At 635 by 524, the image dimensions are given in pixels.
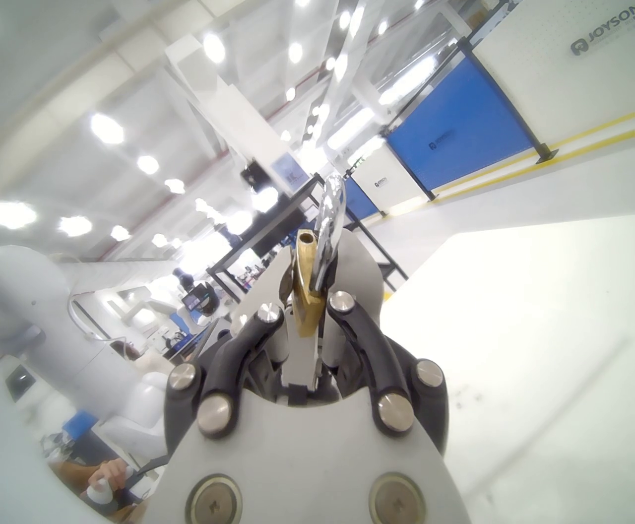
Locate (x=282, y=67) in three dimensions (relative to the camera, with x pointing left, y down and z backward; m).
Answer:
(0.430, -2.755, -3.422)

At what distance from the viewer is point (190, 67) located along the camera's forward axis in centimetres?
195.9

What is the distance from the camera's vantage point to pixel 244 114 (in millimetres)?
2295

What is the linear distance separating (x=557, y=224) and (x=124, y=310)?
6.237 meters

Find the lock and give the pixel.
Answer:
[303,298]

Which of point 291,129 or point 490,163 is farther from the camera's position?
point 291,129

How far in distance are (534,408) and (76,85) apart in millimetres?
3077

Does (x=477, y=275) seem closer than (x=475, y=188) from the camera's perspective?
Yes

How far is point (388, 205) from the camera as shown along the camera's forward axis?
4227 millimetres

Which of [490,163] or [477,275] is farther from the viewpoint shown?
[490,163]

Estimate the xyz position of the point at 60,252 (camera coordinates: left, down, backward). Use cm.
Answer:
(387.7, -1.8, -349.0)

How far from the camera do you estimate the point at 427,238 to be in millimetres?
2506

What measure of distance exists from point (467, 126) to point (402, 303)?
8.148ft

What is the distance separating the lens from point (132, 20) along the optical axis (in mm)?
1751

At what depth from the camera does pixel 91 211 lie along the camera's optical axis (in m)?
3.320

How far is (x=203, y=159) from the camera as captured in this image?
4.077 meters

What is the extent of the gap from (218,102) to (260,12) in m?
1.273

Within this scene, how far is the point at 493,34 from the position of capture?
153.3 cm
